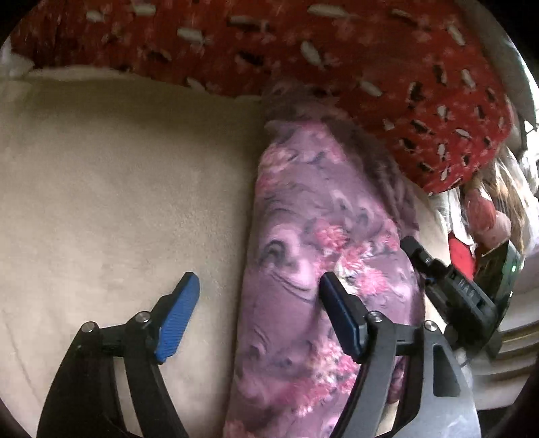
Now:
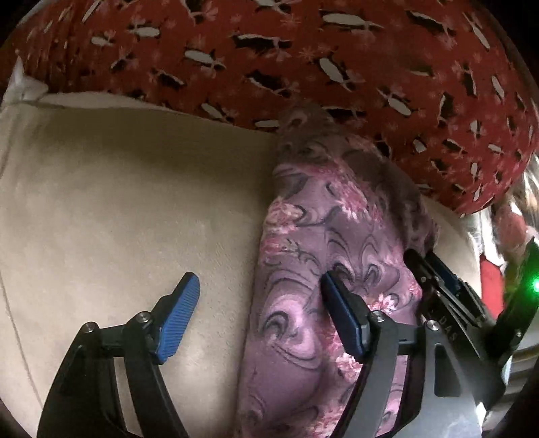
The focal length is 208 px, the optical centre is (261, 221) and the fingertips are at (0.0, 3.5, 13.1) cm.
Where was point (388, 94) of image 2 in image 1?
[361, 77]
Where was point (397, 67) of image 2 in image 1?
[371, 55]
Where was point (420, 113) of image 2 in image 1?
[389, 95]
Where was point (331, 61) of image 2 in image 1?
[312, 45]
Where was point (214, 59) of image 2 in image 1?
[204, 37]
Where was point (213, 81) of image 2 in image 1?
[201, 58]
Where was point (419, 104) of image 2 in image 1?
[390, 87]
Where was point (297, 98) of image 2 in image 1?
[277, 76]
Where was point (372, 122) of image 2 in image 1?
[344, 100]
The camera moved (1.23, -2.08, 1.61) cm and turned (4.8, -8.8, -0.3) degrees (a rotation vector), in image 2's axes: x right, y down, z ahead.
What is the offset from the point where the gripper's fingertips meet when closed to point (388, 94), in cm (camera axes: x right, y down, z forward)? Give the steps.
Same point in image 1: (361, 77)
Lens distortion: too large to triangulate
Depth ≈ 15.1 cm
Right of the camera ≈ 12.9 cm
Down from the camera ≈ -12.8 cm
Offset = (right, down, depth) - fingertips = (12.9, -12.8, 15.1) - (0.0, 3.5, 13.1) = (12.9, -16.3, 2.0) cm
If I closed now, would that point be between the fingertips? no
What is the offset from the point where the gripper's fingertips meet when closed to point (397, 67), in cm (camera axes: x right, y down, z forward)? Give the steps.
Same point in image 1: (371, 55)
Lens distortion: too large to triangulate
Depth ≈ 12.1 cm
Right of the camera ≈ 12.6 cm
Down from the camera ≈ -14.3 cm
Offset = (right, down, depth) - fingertips = (12.6, -14.3, 12.1) - (0.0, 3.5, 13.1) = (12.6, -17.8, -1.0) cm
If I closed now, would that point be between the fingertips? no
